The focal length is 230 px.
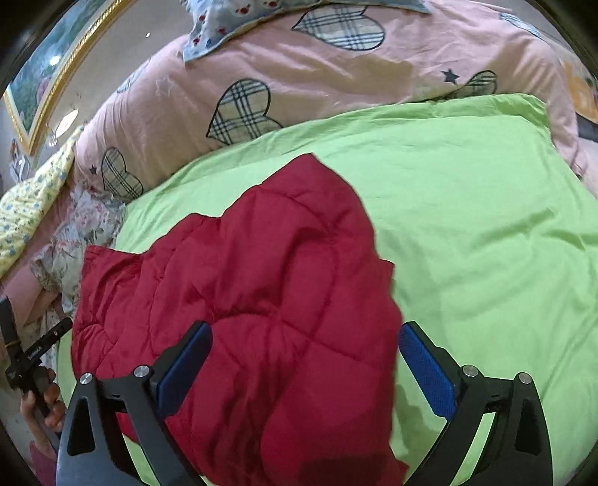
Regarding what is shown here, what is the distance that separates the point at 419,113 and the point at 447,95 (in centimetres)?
10.3

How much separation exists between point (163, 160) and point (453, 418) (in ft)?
2.199

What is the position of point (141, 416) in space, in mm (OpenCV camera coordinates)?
(-47, 47, 43)

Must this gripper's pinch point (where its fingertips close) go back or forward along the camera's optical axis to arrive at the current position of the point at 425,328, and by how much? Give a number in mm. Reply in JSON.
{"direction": "forward", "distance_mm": 49}

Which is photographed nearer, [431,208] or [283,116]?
[431,208]

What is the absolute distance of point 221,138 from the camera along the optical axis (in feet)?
1.530

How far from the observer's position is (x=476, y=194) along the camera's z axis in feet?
0.752

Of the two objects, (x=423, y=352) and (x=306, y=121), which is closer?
(x=423, y=352)

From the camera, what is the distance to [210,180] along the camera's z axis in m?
0.466

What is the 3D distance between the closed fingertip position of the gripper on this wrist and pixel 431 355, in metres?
0.073

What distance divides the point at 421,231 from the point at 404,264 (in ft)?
0.160

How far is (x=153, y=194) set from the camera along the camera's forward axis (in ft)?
1.713

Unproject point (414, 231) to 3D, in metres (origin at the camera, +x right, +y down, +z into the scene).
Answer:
(0.129, -0.029, 0.242)

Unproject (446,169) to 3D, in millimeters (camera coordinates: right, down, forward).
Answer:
(210, -128, 273)

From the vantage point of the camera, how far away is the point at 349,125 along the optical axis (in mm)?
410

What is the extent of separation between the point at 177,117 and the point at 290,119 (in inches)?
10.34

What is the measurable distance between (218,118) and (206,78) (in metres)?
0.101

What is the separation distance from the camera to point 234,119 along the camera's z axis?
429mm

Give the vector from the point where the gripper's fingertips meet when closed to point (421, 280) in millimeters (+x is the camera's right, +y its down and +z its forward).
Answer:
(116, -13, 78)

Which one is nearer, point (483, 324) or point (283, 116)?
point (483, 324)

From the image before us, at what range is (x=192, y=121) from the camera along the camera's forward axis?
0.418 metres

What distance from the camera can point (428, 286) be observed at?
20.0 centimetres

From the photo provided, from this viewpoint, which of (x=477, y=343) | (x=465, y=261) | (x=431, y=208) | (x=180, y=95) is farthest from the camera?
(x=180, y=95)

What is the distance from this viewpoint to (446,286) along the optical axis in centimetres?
19.0

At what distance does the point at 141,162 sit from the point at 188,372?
0.635 m

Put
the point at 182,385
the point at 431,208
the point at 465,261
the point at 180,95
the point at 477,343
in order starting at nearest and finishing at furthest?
the point at 182,385
the point at 477,343
the point at 465,261
the point at 431,208
the point at 180,95

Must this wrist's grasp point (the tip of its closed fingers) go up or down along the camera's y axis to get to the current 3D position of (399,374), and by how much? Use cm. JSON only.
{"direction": "down", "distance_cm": 6.2}
